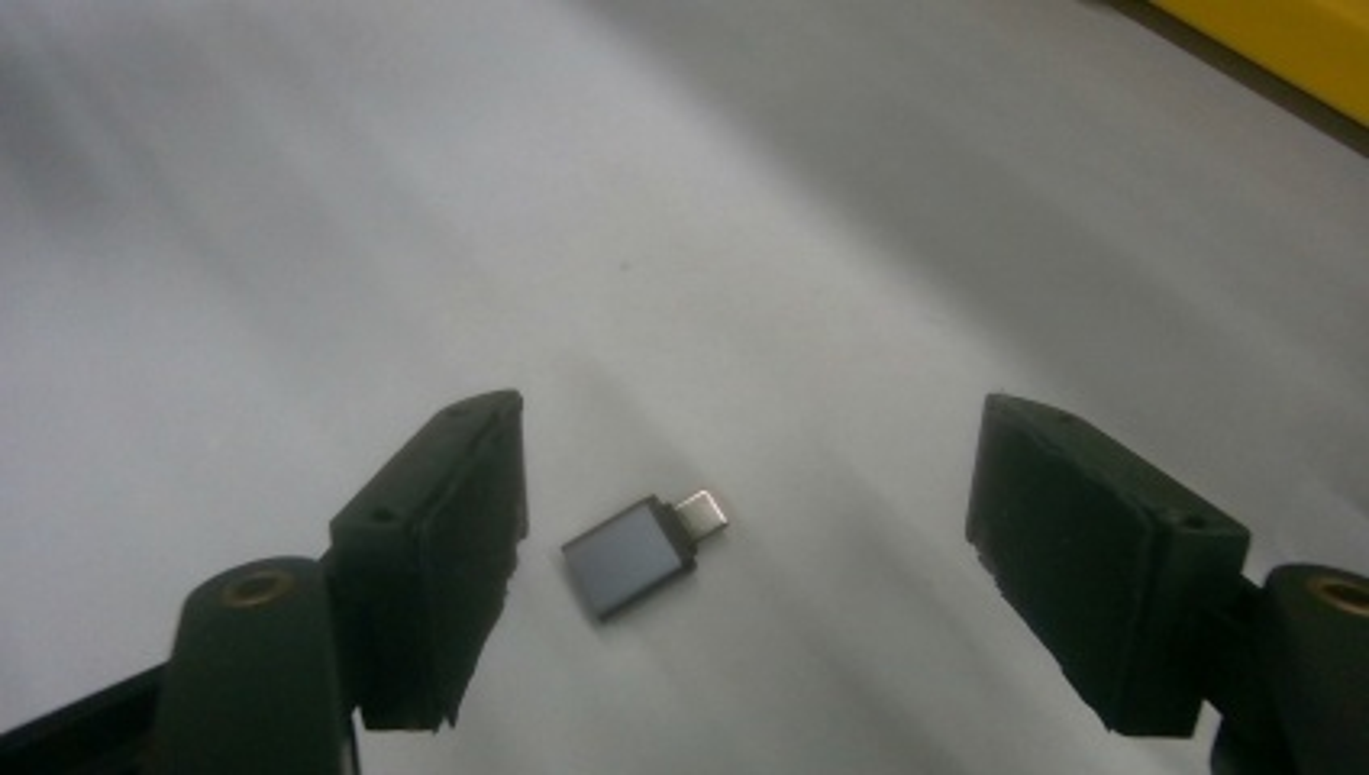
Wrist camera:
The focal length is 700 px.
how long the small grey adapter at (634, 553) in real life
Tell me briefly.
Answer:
Estimated 28 mm.
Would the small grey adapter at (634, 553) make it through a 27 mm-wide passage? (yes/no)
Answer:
Yes.
